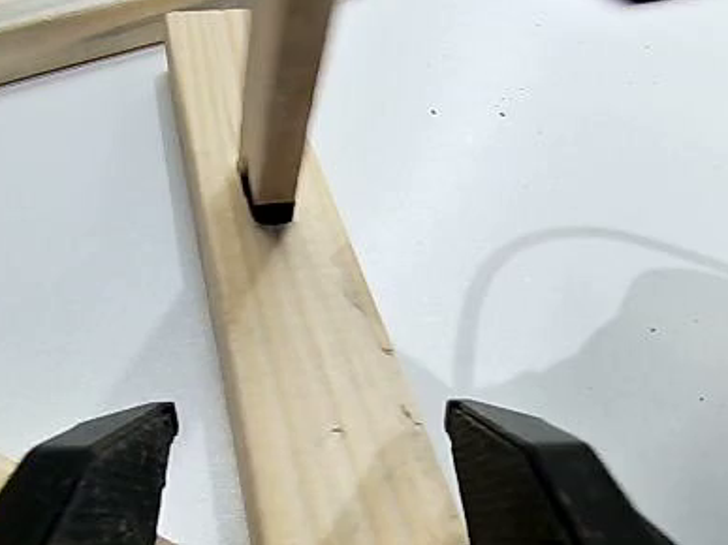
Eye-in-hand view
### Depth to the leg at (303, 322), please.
~130mm

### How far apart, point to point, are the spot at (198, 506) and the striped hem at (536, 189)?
not visible

